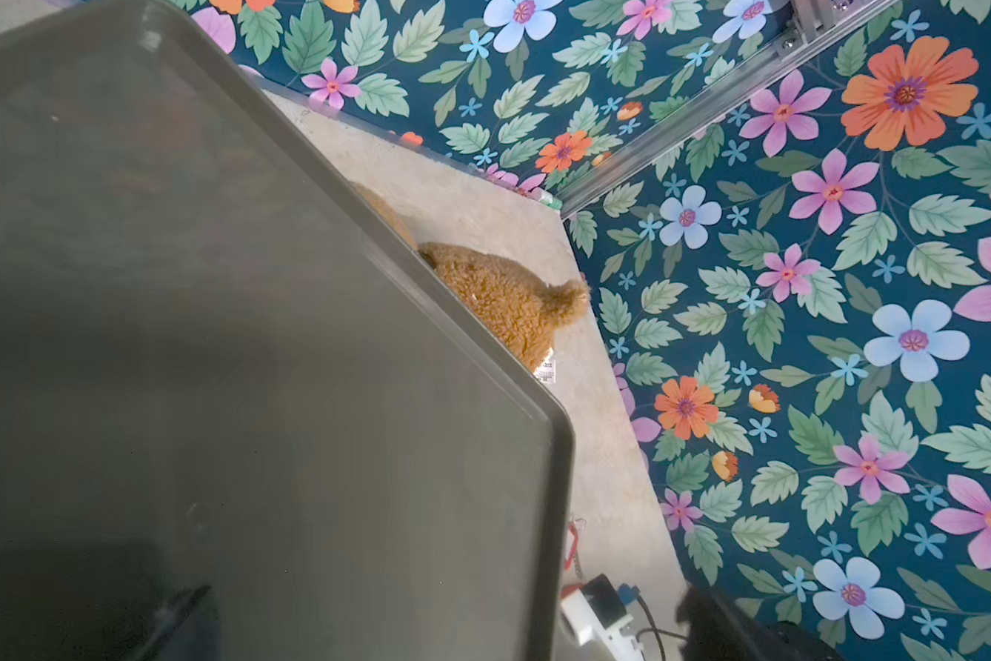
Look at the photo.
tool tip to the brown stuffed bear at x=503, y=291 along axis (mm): 288
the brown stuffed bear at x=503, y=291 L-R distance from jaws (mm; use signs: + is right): +34
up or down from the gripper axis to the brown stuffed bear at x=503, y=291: down
